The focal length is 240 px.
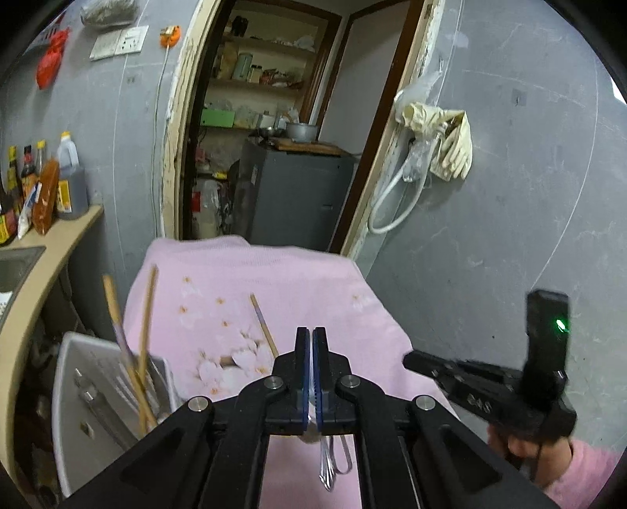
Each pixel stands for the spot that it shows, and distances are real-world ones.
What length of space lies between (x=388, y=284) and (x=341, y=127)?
102.3 centimetres

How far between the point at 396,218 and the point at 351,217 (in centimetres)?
18.6

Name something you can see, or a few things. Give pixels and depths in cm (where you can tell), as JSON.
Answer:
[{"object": "pink cloth", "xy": [306, 282], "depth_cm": 47.9}, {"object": "white utensil holder", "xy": [98, 407]}, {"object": "grey cabinet", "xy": [290, 192], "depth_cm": 110.6}]

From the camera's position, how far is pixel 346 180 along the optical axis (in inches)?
47.04

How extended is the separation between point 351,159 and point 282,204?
429 millimetres

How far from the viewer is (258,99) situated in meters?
1.51

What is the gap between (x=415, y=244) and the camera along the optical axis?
822 mm

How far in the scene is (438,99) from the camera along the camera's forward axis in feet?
2.04

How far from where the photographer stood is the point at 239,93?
1.42m

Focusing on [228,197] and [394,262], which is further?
[228,197]

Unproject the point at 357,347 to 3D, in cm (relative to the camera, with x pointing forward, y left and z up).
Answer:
(38.1, -7.9, -12.3)

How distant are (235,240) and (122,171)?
1.361ft

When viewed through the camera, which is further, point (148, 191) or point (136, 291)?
point (148, 191)

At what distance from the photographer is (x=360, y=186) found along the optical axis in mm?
889

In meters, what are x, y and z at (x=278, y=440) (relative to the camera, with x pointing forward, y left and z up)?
(0.232, 0.037, -0.196)

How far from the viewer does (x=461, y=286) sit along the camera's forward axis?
64.4cm

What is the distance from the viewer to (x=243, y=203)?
1289 millimetres
